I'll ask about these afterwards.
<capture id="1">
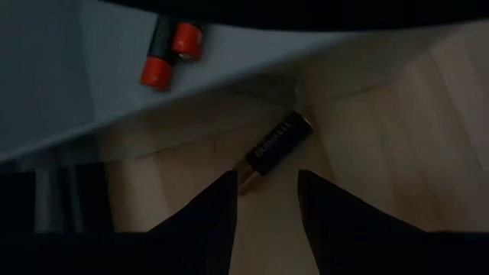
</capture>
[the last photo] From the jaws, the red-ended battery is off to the left as seen in the photo.
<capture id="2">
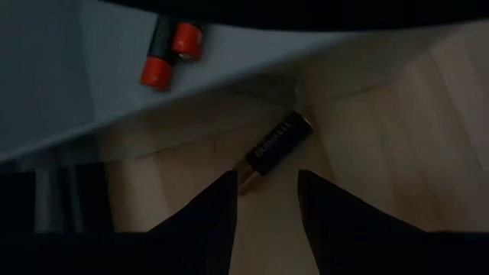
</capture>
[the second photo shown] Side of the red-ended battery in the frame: left.
